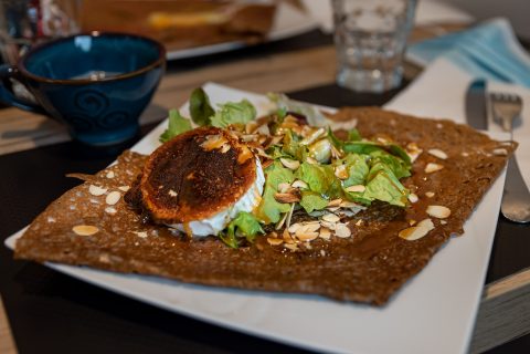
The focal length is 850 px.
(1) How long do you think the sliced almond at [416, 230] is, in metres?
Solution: It comes to about 0.019 metres.
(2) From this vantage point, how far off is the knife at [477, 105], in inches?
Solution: Roughly 26.3 inches.
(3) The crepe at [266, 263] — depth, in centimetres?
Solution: Around 44.4 centimetres.
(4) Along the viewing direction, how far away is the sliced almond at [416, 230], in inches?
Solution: Estimated at 18.5 inches.
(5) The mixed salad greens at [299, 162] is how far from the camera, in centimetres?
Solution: Approximately 49.3 centimetres.
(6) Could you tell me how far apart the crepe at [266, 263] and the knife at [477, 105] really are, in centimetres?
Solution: It comes to 29.7 centimetres.
